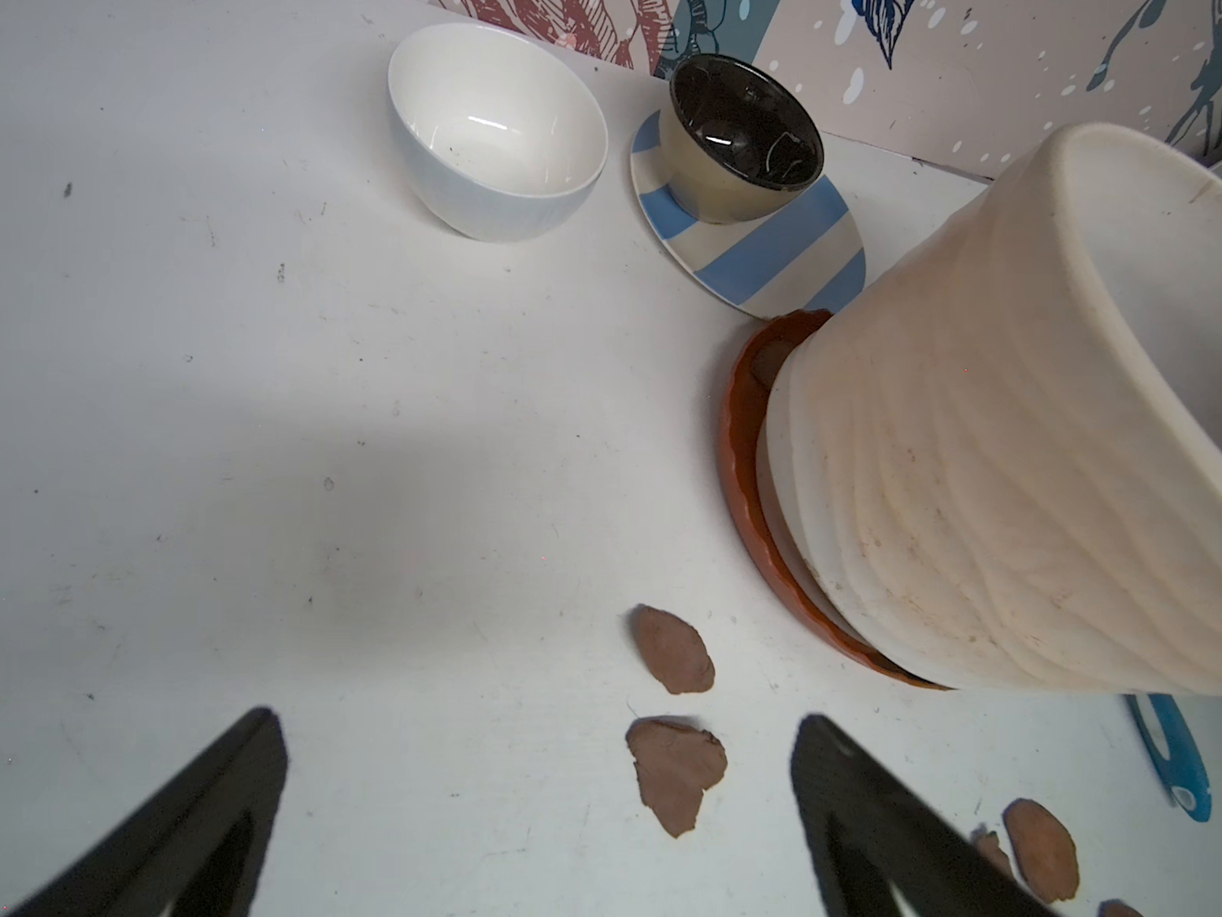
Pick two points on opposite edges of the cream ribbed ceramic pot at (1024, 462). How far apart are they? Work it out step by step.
Real span ≈ 20.0 cm
Edges: (1014, 161), (1014, 688)
Apparent span = 688 - 161 = 527 px
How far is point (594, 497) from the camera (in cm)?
27.4
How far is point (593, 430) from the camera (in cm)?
29.0
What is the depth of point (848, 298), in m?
0.395
